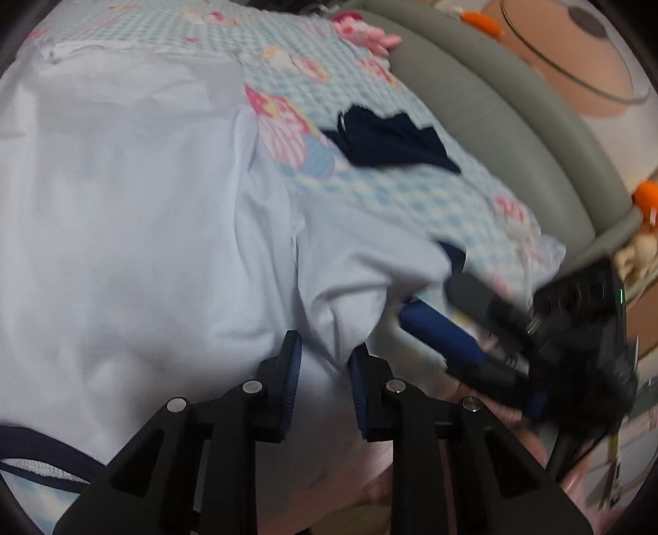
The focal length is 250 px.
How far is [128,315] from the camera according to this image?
0.265ft

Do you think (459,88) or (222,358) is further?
(459,88)

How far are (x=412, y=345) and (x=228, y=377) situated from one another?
0.130 m

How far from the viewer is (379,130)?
0.303 m

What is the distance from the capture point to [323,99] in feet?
1.173

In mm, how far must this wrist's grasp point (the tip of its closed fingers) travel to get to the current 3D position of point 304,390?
29

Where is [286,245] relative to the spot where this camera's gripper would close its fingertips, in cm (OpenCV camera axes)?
(-1.9, -4.9, 0.2)

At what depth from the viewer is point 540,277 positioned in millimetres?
375

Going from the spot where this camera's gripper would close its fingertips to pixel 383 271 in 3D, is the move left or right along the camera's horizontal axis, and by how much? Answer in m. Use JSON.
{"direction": "right", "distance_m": 0.028}

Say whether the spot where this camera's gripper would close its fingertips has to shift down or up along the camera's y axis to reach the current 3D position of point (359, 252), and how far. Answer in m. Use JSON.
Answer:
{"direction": "up", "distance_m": 0.044}

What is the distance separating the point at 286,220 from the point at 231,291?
4.9cm

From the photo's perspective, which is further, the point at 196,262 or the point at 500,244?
the point at 500,244

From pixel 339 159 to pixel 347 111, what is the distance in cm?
10.8

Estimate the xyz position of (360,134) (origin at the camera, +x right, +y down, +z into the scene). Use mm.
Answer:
(45, -167, 273)

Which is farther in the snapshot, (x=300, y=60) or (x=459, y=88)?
(x=459, y=88)

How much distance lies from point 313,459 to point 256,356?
6.1cm

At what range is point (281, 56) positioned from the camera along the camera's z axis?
1.227 ft

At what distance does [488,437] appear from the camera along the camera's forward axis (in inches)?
2.04

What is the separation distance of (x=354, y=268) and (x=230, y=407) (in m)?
0.078

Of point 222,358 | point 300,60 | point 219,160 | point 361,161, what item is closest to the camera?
point 222,358

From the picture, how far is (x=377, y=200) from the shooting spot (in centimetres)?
24.0

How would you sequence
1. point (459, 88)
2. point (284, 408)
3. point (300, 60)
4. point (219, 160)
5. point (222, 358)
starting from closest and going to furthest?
1. point (284, 408)
2. point (222, 358)
3. point (219, 160)
4. point (300, 60)
5. point (459, 88)

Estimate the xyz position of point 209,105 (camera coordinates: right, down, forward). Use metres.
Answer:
(-0.092, -0.135, 0.156)

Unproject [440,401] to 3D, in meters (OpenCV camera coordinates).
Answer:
(0.039, 0.043, 0.071)

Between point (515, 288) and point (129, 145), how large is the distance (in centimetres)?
43.0

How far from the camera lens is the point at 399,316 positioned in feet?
0.415

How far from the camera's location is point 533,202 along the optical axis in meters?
0.490
